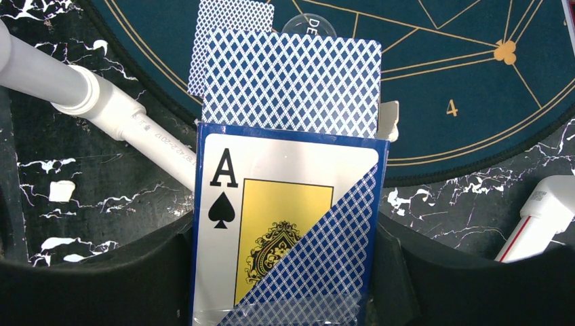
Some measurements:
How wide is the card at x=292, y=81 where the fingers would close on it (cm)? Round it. 3 cm
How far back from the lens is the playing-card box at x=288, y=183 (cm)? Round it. 10 cm
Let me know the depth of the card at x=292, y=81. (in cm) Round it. 10 cm
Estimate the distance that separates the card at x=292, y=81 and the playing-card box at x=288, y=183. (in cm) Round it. 4 cm
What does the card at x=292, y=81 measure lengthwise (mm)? 61 mm
